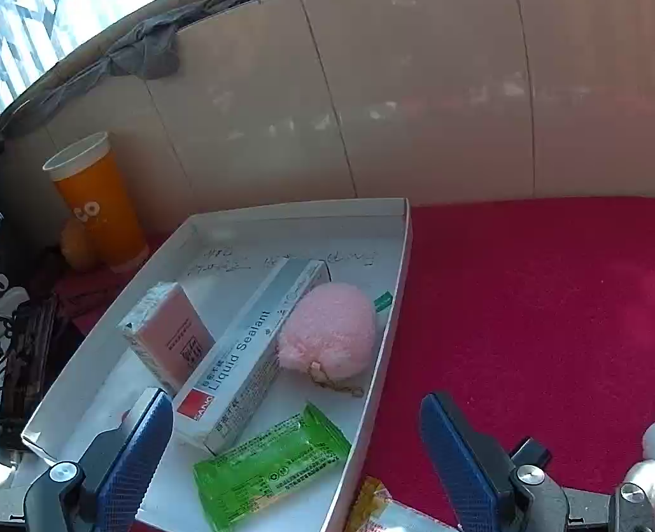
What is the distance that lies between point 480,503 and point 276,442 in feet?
0.542

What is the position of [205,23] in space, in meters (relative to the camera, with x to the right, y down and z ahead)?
(-0.116, -0.248, 0.328)

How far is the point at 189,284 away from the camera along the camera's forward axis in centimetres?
39.1

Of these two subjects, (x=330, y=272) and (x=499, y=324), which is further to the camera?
(x=330, y=272)

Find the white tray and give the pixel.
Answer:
(394,285)

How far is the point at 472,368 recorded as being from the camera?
0.238 m

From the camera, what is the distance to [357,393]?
0.242 m

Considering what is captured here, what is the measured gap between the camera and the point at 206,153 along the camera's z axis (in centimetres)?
42.1

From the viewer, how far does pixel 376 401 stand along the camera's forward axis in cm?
22.0

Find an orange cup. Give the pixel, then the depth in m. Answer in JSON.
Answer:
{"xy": [100, 207], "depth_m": 0.389}

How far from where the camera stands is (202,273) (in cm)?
39.9

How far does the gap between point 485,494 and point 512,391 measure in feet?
0.564

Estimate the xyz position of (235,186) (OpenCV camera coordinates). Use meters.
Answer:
(-0.105, -0.093, 0.443)

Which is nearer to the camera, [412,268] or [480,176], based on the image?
[412,268]

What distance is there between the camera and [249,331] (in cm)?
26.9

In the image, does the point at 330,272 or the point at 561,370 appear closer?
the point at 561,370

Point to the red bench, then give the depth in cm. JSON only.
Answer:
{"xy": [587, 290], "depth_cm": 26.0}

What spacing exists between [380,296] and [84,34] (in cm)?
69.2

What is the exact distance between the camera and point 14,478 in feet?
0.741

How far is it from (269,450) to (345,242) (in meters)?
0.220
